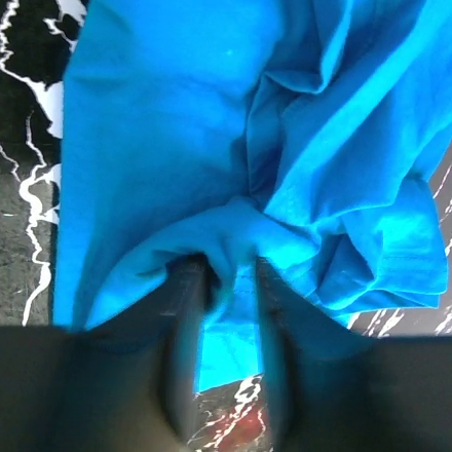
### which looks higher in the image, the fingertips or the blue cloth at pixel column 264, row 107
The blue cloth at pixel column 264, row 107

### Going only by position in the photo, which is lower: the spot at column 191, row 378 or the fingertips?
The spot at column 191, row 378

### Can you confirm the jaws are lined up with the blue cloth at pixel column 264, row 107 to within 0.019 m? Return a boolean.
False

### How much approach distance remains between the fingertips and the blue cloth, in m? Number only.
0.047

